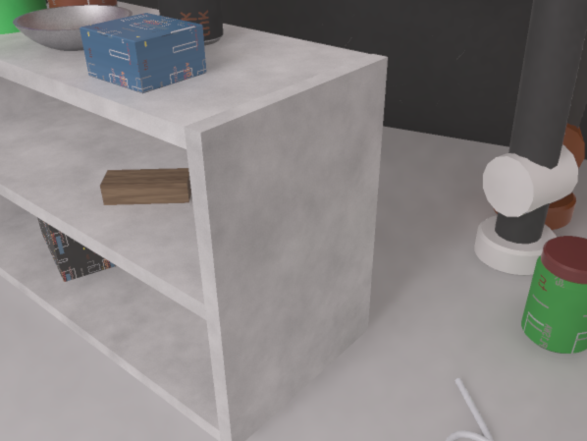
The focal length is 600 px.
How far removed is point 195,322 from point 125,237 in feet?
0.49

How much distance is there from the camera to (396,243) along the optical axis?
2.532 ft

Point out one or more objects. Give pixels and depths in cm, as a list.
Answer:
- block (146,187): 54.9 cm
- jar (567,294): 55.3 cm
- bowl (65,21): 54.7 cm

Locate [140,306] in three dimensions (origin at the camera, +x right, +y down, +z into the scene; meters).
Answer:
(-0.165, 0.093, 0.643)

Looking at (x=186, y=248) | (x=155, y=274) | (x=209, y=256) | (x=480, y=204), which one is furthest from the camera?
(x=480, y=204)

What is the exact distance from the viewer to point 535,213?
2.237 ft

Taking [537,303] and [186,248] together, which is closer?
[186,248]

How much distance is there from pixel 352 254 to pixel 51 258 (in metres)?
0.39

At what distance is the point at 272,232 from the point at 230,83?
11.0 cm

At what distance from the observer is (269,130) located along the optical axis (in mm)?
398

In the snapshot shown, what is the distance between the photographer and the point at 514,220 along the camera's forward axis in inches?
27.27

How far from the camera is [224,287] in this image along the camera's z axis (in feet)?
1.36

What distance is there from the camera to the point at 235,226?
40.3 cm

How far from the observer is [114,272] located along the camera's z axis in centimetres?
69.8

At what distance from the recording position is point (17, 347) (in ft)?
2.01

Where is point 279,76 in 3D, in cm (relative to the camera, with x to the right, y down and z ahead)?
(-1.0, -10.6, 44.3)

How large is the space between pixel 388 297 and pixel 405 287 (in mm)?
29
